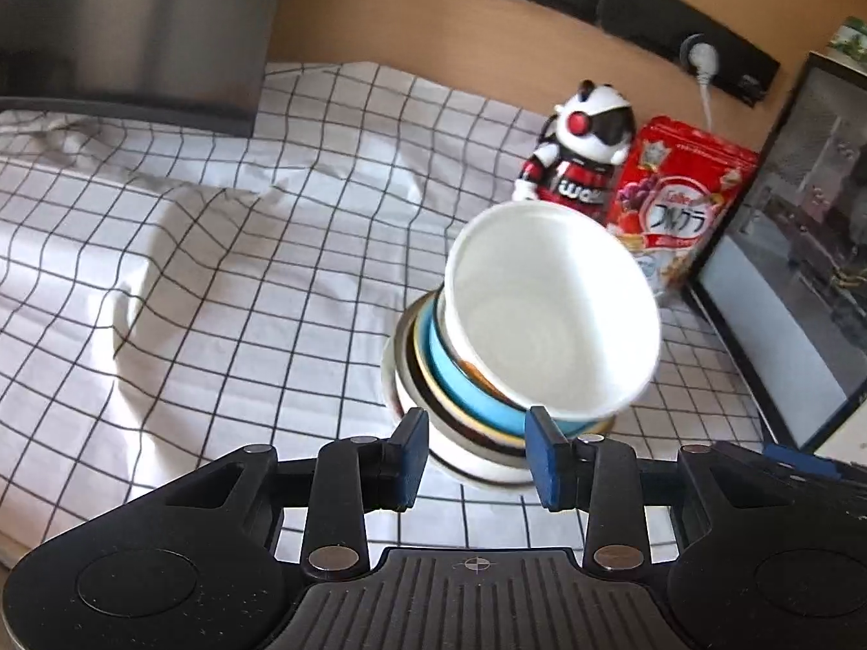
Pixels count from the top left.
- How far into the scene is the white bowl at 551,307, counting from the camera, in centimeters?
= 34.0
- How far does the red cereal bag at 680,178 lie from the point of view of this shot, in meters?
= 0.557
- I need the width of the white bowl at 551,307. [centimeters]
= 15.0
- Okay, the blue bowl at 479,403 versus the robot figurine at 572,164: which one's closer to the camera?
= blue bowl
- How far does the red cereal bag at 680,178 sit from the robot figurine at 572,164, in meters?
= 0.149
